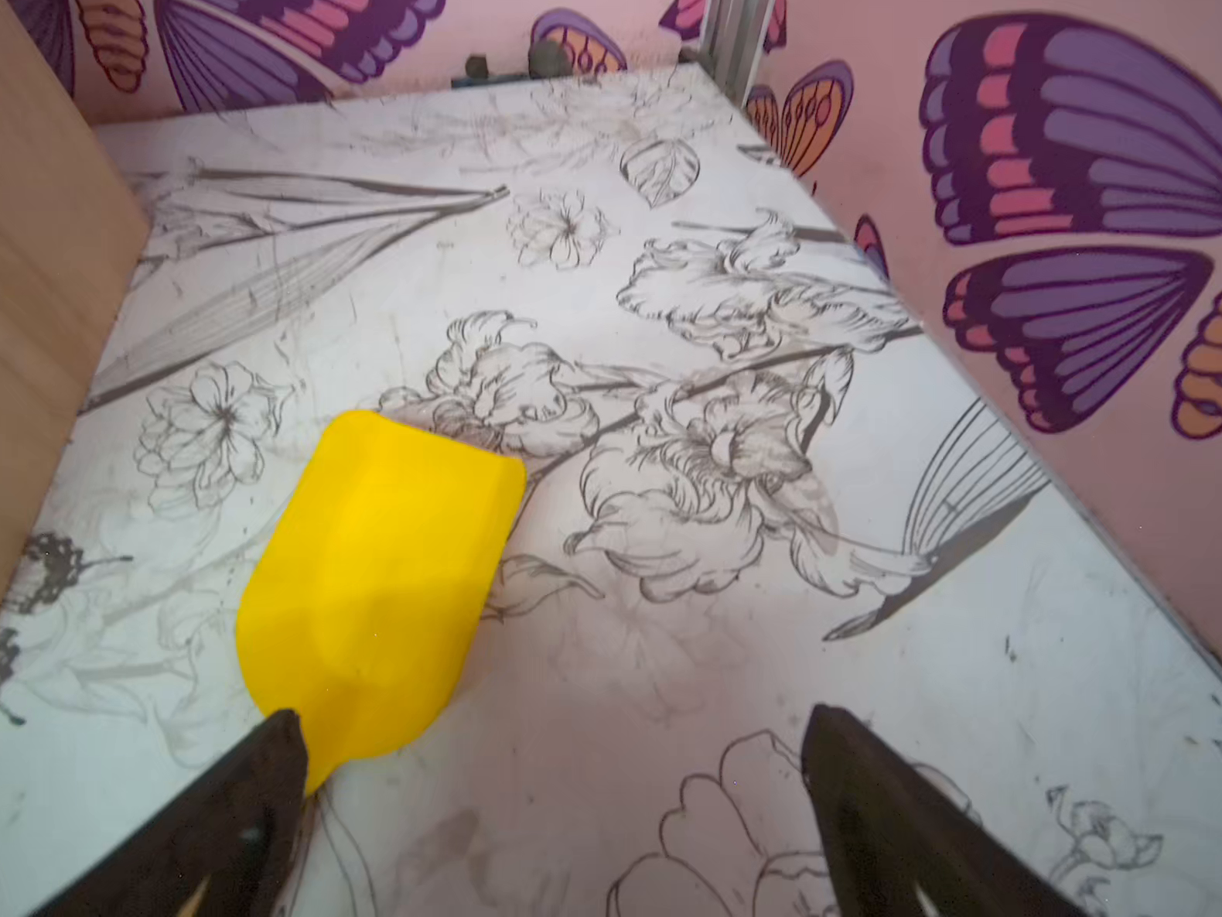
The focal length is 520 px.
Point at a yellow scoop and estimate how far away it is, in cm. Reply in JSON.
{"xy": [367, 590], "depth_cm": 15.4}
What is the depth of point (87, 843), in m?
0.129
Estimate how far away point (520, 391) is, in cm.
20.9
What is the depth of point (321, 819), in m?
0.132
